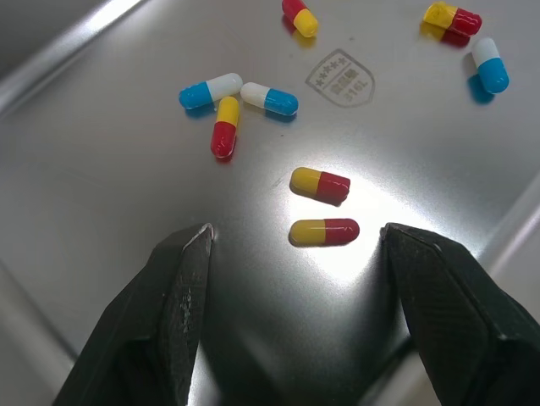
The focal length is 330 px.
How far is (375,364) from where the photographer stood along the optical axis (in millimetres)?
93

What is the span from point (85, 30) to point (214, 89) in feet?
0.21

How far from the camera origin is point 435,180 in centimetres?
10.9

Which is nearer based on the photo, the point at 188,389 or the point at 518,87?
the point at 188,389

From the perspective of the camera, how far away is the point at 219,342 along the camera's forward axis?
97 mm

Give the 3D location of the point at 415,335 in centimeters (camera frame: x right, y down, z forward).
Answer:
(3.8, 3.5, 8.7)

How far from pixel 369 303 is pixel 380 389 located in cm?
2.3

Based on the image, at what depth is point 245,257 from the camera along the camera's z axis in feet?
0.34

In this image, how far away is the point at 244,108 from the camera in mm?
120

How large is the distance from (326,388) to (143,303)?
58 millimetres

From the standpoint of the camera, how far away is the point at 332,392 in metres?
0.09

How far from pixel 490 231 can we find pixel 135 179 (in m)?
0.12

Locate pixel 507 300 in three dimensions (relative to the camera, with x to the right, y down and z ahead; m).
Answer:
(0.045, 0.018, 0.062)

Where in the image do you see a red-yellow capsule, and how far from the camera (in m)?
[324, 231], 0.102 m

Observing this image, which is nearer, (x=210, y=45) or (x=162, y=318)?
(x=162, y=318)

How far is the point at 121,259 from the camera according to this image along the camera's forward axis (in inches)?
4.16

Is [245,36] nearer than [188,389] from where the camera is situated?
No

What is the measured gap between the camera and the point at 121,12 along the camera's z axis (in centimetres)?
13.4
